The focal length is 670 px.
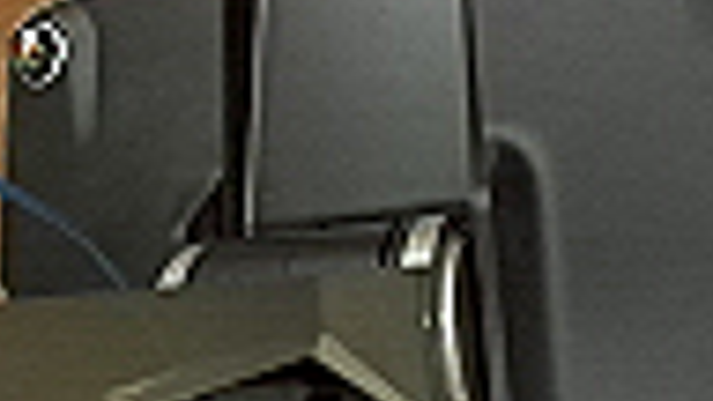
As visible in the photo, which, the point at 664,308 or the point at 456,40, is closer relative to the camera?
the point at 664,308

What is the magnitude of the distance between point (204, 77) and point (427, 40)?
6.62 inches

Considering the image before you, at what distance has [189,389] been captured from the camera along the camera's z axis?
6.67 inches

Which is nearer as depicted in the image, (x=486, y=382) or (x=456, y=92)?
(x=486, y=382)

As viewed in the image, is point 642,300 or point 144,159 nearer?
point 642,300

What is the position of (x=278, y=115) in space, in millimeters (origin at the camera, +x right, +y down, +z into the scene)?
(-58, -64, 516)

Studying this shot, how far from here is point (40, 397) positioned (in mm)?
134

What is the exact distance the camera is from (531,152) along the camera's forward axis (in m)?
0.399

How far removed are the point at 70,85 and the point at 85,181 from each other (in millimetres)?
84

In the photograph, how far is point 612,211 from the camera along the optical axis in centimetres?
37.7

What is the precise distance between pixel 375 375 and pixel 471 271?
107 mm

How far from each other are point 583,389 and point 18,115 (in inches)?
19.59

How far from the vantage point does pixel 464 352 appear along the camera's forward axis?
32.2 cm

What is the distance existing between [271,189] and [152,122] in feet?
0.359

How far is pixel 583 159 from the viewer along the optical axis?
1.274ft

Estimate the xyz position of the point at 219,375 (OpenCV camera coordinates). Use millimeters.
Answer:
(-37, 47, 181)

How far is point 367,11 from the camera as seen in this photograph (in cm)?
50.8

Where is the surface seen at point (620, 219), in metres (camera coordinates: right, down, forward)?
(0.150, 0.011, 0.375)

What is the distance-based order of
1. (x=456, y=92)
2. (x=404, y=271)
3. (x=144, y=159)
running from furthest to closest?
(x=144, y=159), (x=456, y=92), (x=404, y=271)

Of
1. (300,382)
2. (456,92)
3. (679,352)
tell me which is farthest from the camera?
(456,92)

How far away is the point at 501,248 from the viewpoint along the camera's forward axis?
0.392 metres

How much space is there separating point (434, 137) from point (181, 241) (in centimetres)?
19.8

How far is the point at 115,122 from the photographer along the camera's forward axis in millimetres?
543
